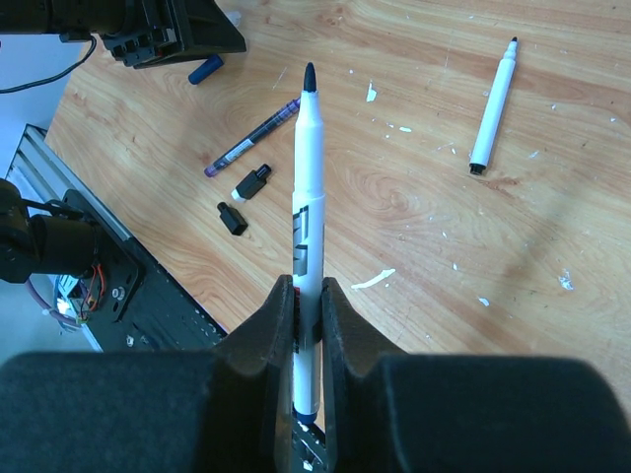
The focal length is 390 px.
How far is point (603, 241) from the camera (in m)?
0.199
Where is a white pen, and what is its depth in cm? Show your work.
Pixel: (480, 155)
Opposite edges: (475, 173), (515, 37)
Apparent span = sqrt((515 - 475)^2 + (173 - 37)^2) = 142 px
Real span: about 8.6 cm
Distance from the camera = focal length * real span / apparent span = 390 * 8.6 / 142 = 23.6 cm
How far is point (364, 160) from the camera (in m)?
0.280
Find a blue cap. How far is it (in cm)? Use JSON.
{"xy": [213, 63], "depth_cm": 37.3}
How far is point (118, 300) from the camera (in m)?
0.398
